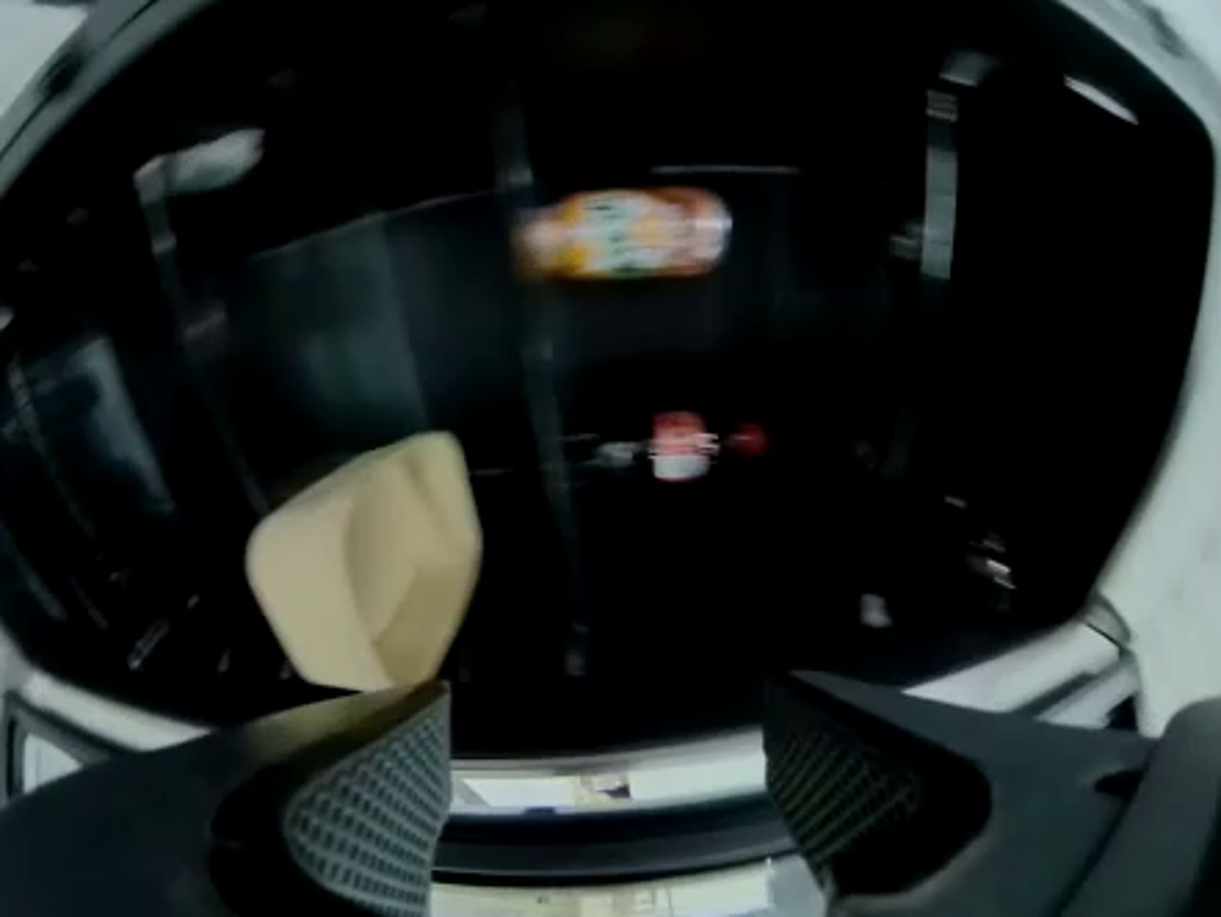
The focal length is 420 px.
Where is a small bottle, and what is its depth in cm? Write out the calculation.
Pixel: (680, 440)
Edges: (683, 412), (683, 481)
Apparent size = 481 - 412 = 69 px
Actual size ≈ 5.9 cm
Depth = focal length × actual size / apparent size = 420 × 5.9 / 69 = 35.9 cm
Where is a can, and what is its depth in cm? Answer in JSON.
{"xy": [622, 233], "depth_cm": 27.0}
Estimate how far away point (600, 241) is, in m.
0.28
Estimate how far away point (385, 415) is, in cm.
40.7
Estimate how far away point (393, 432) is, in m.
0.42
